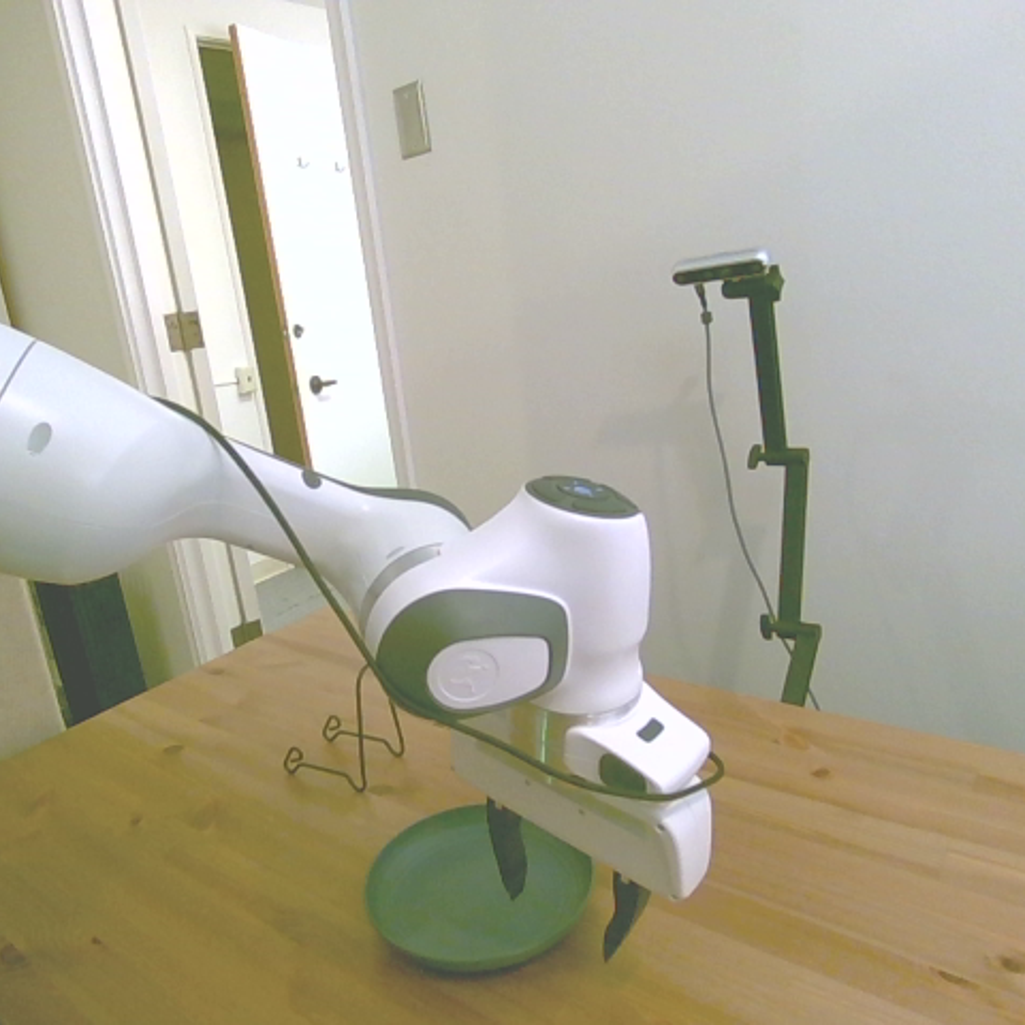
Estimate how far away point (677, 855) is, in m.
0.49
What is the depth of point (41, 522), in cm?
35.8
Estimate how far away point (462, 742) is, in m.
0.61
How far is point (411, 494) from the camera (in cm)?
56.3
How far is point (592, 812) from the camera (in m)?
0.54
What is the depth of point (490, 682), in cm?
45.4
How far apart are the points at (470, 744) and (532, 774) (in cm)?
5.5
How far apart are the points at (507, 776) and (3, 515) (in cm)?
37.7
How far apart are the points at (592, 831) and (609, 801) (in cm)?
3.0
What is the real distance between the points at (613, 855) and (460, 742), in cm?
13.4
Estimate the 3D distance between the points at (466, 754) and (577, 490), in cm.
24.1
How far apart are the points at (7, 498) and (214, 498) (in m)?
0.14
